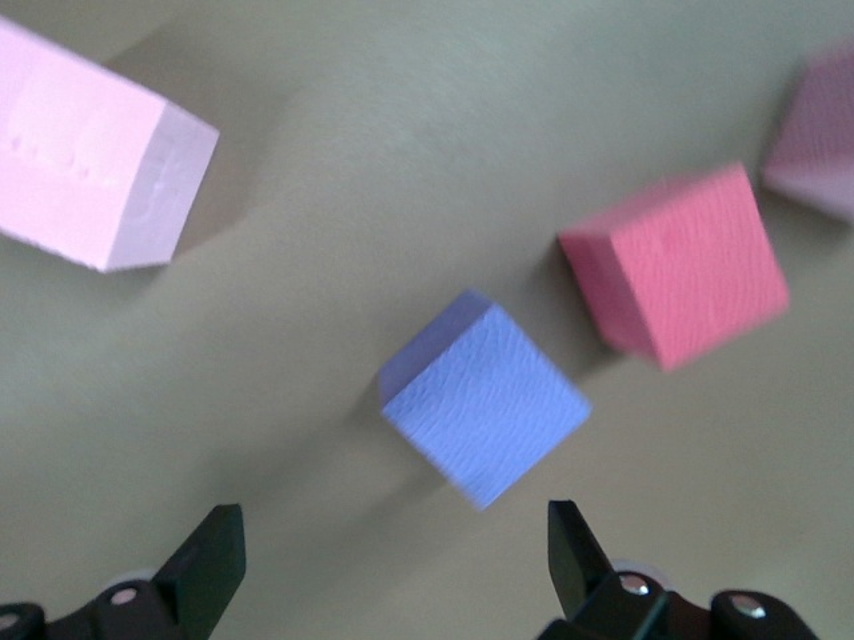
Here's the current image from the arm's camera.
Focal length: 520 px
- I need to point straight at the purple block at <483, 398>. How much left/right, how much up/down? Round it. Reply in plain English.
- Before approaching the purple block at <483, 398>, the arm must first move 0.03m to the right and 0.03m up.
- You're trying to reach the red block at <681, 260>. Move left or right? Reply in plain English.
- For alignment with the red block at <681, 260>, the direction of travel is right.
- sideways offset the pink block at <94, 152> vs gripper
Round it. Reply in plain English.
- Measured sideways from the fingers, the position of the pink block at <94, 152> is 0.10m to the left.
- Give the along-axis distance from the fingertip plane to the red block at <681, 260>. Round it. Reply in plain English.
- The forward offset of the red block at <681, 260> from the gripper's fingertips along the approach axis is 0.05m.
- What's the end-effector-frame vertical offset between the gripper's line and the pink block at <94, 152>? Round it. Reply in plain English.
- In the wrist view, the vertical jog that puts the tool tip in line with the pink block at <94, 152> is 0.12m up.
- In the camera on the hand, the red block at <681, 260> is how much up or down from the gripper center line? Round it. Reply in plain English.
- In the tool frame, the up-or-down offset from the tool line to the red block at <681, 260> is 0.08m up.
